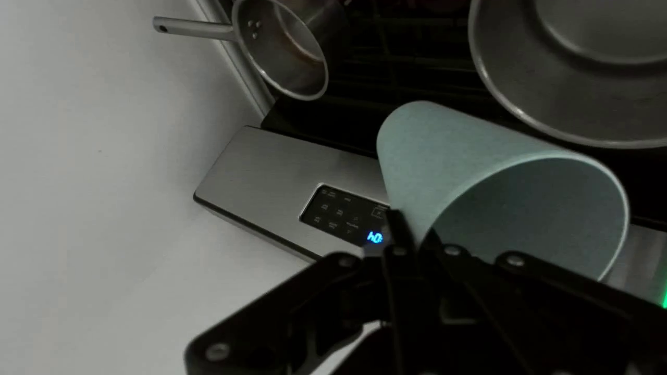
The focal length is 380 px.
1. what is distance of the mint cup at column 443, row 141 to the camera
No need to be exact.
The mint cup at column 443, row 141 sits about 166 mm away.
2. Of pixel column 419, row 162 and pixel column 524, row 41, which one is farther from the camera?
It would be pixel column 524, row 41.
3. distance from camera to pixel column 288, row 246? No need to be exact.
Around 574 mm.
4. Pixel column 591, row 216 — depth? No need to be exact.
Estimated at 169 mm.
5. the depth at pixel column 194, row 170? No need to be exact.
782 mm from the camera.
